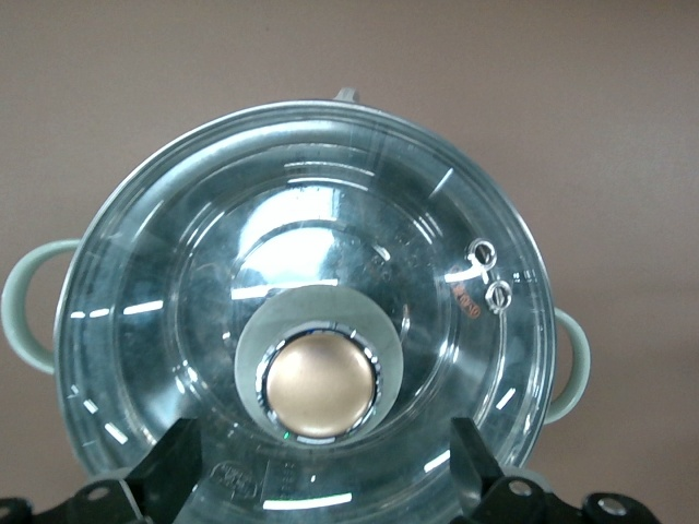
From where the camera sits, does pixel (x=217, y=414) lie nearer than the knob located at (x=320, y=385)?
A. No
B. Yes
A
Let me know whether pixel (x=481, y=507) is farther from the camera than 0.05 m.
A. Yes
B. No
A
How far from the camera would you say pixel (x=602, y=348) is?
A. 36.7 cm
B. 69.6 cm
A
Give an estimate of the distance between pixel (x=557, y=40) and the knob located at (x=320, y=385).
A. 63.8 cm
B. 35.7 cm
B
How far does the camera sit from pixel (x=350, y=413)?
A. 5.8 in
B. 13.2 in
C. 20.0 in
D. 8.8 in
A
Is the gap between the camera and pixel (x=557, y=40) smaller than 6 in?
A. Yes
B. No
B
